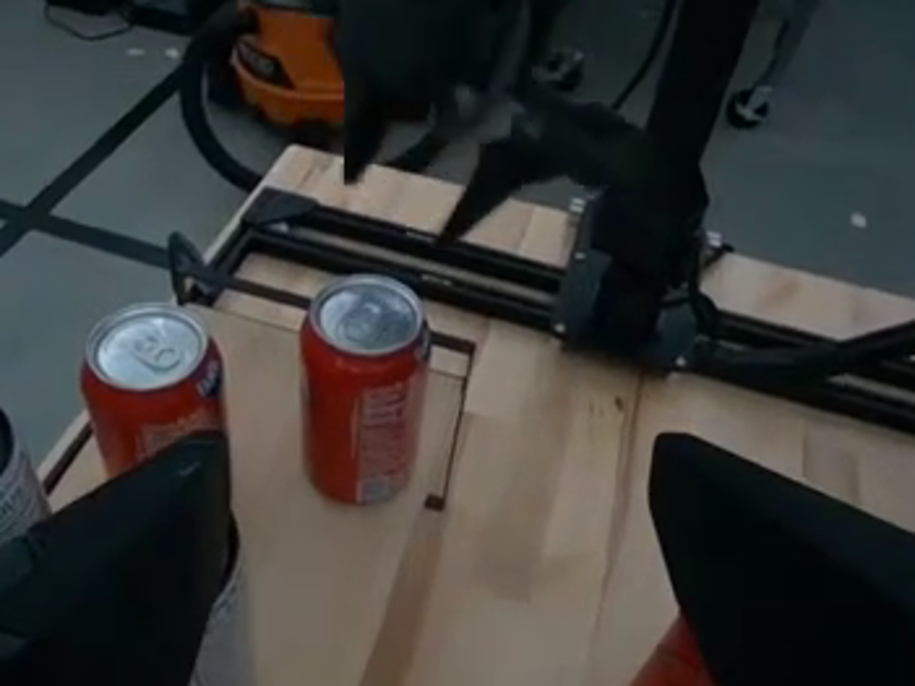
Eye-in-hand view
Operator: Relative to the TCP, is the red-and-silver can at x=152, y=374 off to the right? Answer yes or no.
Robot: no
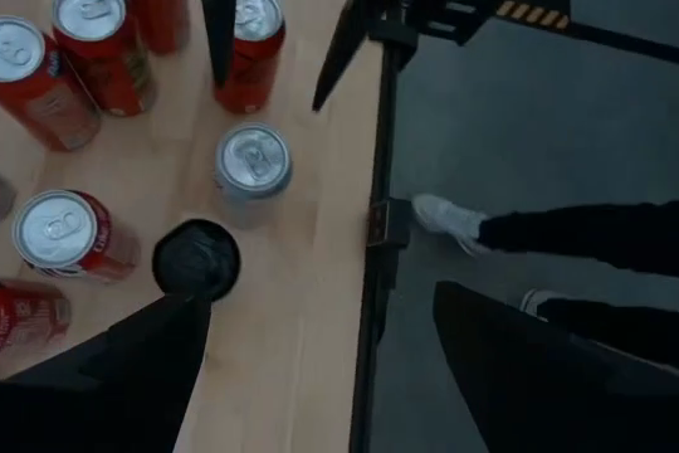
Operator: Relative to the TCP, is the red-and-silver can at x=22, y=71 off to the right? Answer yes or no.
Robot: no
